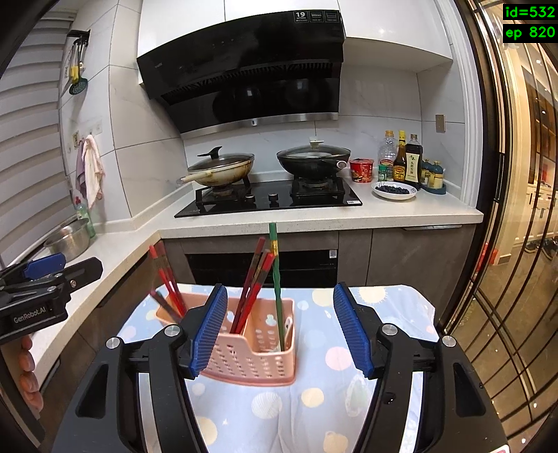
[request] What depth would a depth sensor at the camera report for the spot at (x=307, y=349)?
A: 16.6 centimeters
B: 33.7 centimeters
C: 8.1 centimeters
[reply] B: 33.7 centimeters
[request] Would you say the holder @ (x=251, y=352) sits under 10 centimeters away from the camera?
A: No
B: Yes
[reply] A: No
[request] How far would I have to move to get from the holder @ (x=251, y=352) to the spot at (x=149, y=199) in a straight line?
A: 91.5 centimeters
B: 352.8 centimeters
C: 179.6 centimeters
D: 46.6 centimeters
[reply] A: 91.5 centimeters
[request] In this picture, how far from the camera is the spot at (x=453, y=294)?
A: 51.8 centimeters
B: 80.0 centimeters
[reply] B: 80.0 centimeters
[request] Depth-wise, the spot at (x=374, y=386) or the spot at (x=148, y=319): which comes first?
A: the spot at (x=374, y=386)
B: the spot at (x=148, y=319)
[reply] A: the spot at (x=374, y=386)
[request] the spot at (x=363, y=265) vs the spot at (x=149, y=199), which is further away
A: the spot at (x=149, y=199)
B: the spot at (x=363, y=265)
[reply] A: the spot at (x=149, y=199)
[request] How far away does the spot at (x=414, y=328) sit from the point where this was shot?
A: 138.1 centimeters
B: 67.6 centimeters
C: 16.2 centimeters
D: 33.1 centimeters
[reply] D: 33.1 centimeters
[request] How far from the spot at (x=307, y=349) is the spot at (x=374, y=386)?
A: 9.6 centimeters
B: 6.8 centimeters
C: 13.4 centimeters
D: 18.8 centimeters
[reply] C: 13.4 centimeters
